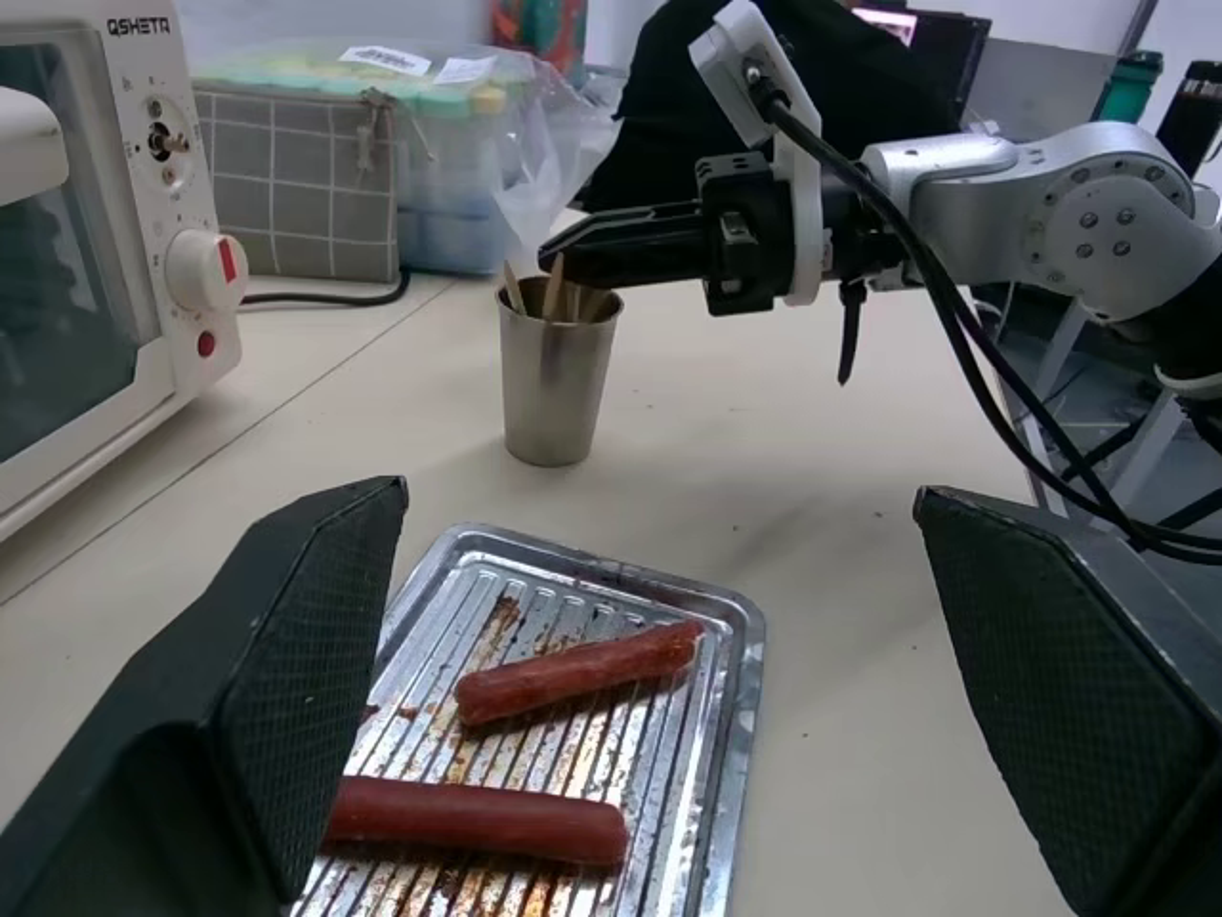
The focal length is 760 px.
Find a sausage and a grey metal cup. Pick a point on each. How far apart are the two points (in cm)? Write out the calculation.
Sausage: pixel (451, 816), depth ~ 21.3 cm
Grey metal cup: pixel (554, 362), depth ~ 36.1 cm
Offset across the image ~ 14.9 cm
Depth offset = 36.1 - 21.3 = 14.8 cm
Straight-line distance = sqrt(offset across the image**2 + depth offset**2) = sqrt(14.9**2 + 14.8**2) = 21.0 cm
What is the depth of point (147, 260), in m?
0.320
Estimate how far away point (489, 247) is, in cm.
57.0
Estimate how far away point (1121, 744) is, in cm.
6.3
